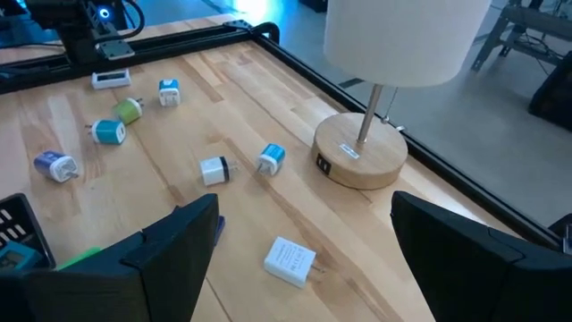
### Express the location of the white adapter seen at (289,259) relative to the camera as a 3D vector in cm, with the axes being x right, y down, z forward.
(0.5, 10.6, 30.8)

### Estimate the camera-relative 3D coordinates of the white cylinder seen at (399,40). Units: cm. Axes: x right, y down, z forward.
(10.4, -10.7, 26.2)

